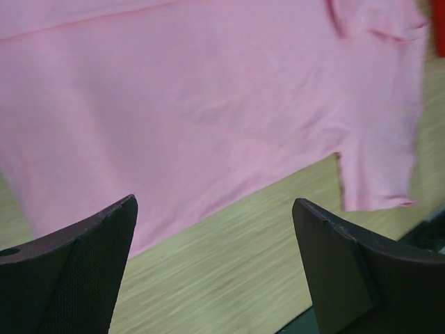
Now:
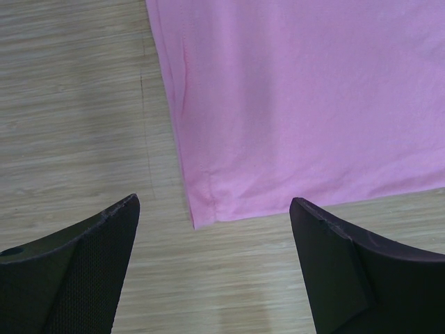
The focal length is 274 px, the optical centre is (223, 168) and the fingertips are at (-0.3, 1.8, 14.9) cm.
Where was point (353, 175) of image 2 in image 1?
[183, 207]
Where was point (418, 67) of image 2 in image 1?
[196, 128]
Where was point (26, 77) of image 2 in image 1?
out of view
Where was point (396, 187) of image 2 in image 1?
[216, 206]
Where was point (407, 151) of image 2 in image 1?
[213, 179]
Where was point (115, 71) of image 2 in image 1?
out of view
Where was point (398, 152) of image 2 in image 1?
[208, 182]
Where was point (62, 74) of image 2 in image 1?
out of view
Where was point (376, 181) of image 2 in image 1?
[201, 206]
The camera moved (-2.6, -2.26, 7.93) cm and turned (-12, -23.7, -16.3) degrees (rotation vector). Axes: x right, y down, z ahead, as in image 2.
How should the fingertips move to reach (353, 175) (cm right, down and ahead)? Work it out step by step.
In image 1: (183, 207)
Lens distortion: small
With the camera's turn undone = (183, 207) rotated by (12, 23.7, 16.3) degrees = (296, 153)
Shift in x = 296 - 353 = -57 px
Pixels from centre = 296 - 223 = 73 px
Depth = (focal length · move right - pixels from centre · move ahead) / shift = (274 · (-2.6) - 73 · 7.93) / (-57) = (-712.4 - 578.89) / (-57) = -1291.29 / (-57) = 22.7 cm
Right of the camera = (x - centre x) · depth / focal length = (353 - 223) · 22.7 / 274 = 10.8 cm
Down from the camera = (y - centre y) · depth / focal length = (175 - 168) · 22.7 / 274 = 0.6 cm
From the fingertips = (right, down, depth) - fingertips = (10.8, 0.6, 22.7) - (-0.3, 1.8, 14.9) = (11.1, -1.2, 7.8) cm
Would the fingertips close on that exact spot? no
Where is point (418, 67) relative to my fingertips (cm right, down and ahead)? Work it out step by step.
In image 1: (196, 128)
Lens distortion: small
With the camera's turn undone = (196, 128) rotated by (12, 23.7, 16.3) degrees = (336, 73)
Shift in x = 336 - 418 = -82 px
Pixels from centre = 336 - 223 = 113 px
Depth = (focal length · move right - pixels from centre · move ahead) / shift = (274 · (-2.6) - 113 · 7.93) / (-82) = (-712.4 - 896.09) / (-82) = -1608.49 / (-82) = 19.6 cm
Right of the camera ≈ 14.2 cm
Down from the camera ≈ -7.3 cm
From the fingertips = (right, down, depth) - fingertips = (14.2, -7.3, 19.6) - (-0.3, 1.8, 14.9) = (14.5, -9.1, 4.7) cm
Would the fingertips close on that exact spot? no
